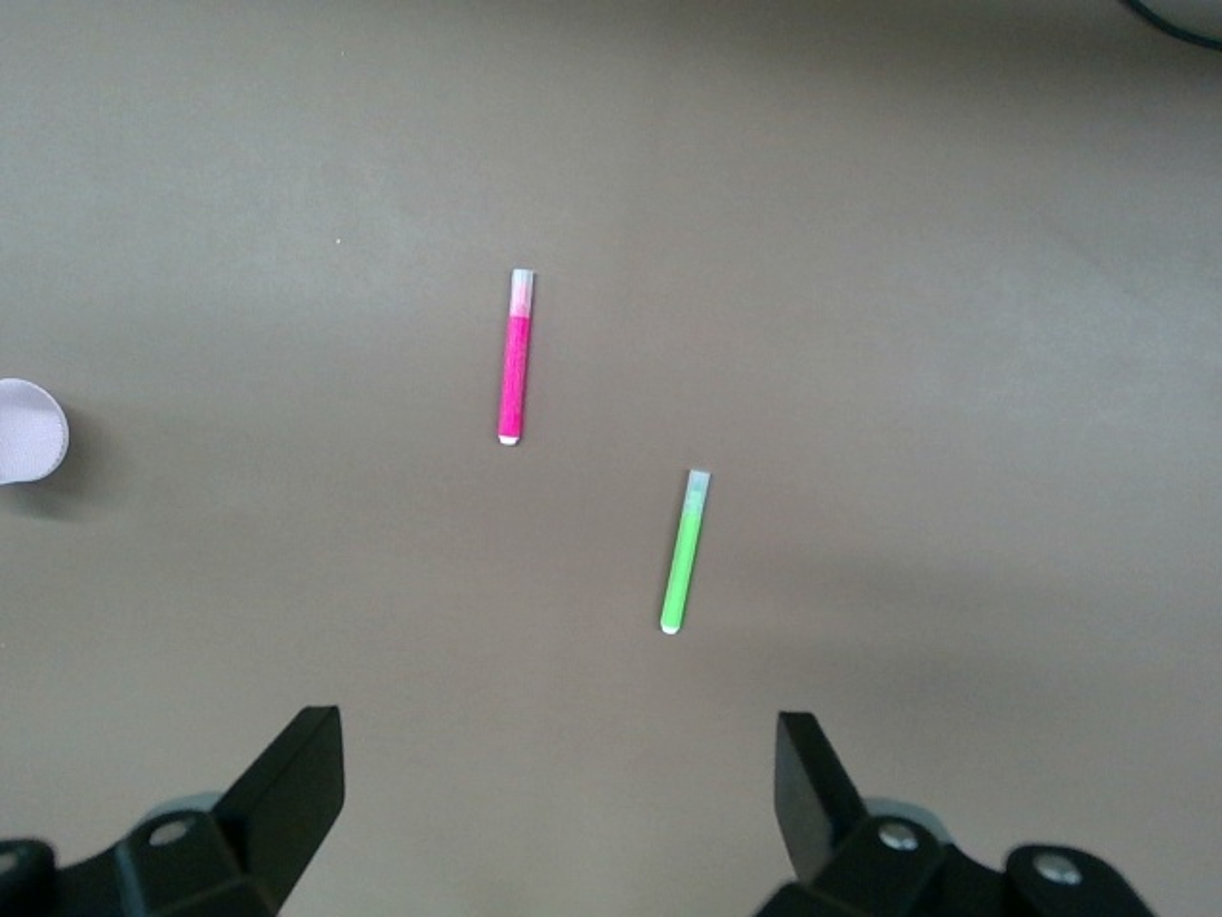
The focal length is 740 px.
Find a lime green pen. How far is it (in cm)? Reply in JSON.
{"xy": [697, 478], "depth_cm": 58.0}
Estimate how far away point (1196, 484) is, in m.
0.575
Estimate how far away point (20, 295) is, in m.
0.575
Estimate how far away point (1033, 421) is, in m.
0.571
